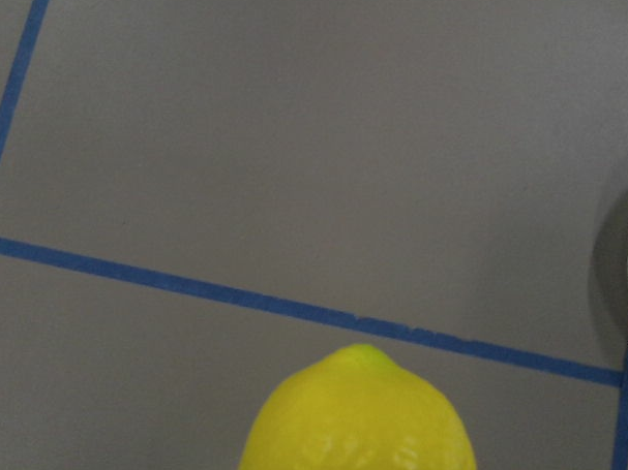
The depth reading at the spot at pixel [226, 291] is 28.9 cm.
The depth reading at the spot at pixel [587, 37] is 31.5 cm.
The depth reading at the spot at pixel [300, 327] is 28.7 cm.
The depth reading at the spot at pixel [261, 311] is 28.8 cm.
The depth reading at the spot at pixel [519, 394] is 28.6 cm.
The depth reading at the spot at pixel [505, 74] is 31.1 cm.
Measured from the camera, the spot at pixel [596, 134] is 30.7 cm away.
